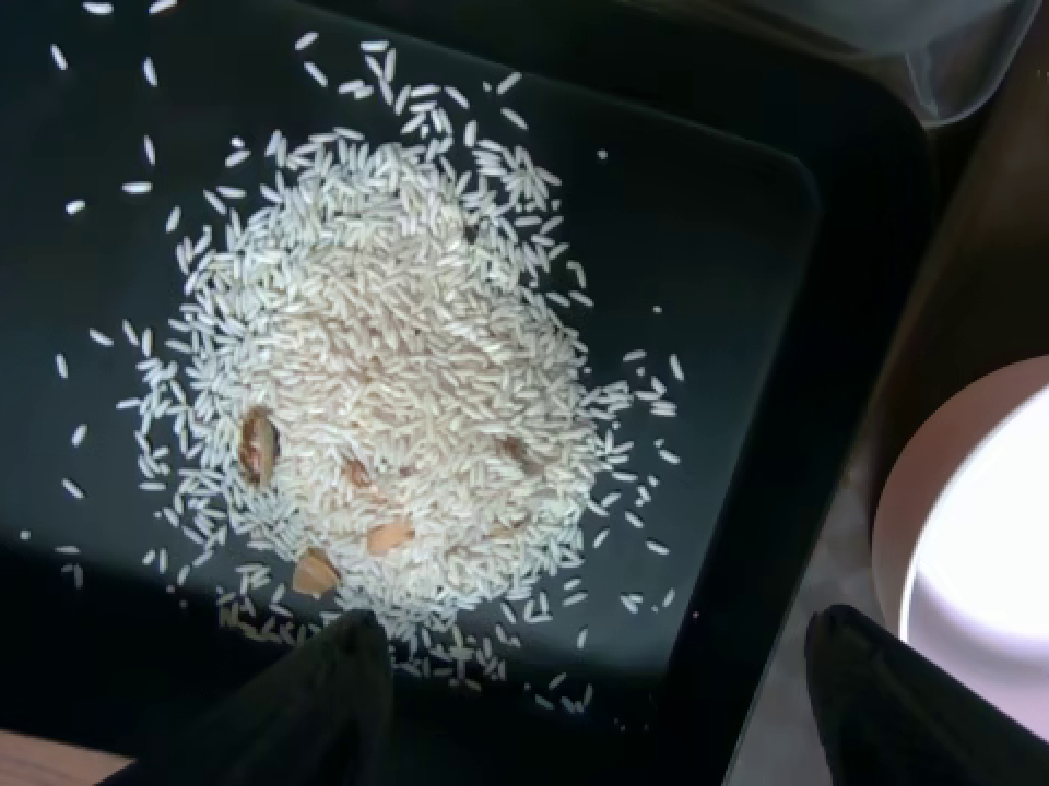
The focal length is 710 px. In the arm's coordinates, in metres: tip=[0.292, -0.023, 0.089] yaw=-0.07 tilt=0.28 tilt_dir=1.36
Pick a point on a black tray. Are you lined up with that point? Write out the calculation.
Black tray: at (90, 667)
Where the gripper would land: (574, 459)
Gap right in the image ≈ -0.127 m
Gap up in the image ≈ -0.053 m
Image right, in the arm's axes = (cos(yaw), sin(yaw)) = (cos(-0.07), sin(-0.07)) = (0.998, -0.070)
Image up, in the arm's axes = (-sin(yaw), cos(yaw)) = (0.070, 0.998)
Move = gap right * image right + gap up * image up = -0.127 * (0.998, -0.070) + (-0.053) * (0.070, 0.998) = (-0.130, -0.044) m
Target = tip + move = (0.292, -0.023) + (-0.130, -0.044) = (0.162, -0.067) m
Length of the move = sqrt((-0.130)^2 + (-0.044)^2) = 0.137 m
Lined up (within 0.02 m)? 0.137 >= 0.02, so no
